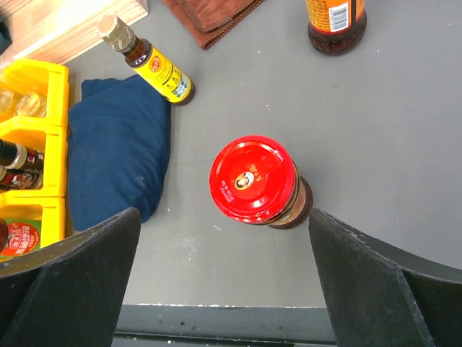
**Question:** Operator question: is the red-lidded jar to the gripper's left in this view?
**Answer:** No.

**Question:** Is the blue cloth at pixel column 119, row 140 sitting left or right of the fingertips? Answer in a sentence.
**Answer:** For the blue cloth at pixel column 119, row 140, it's left.

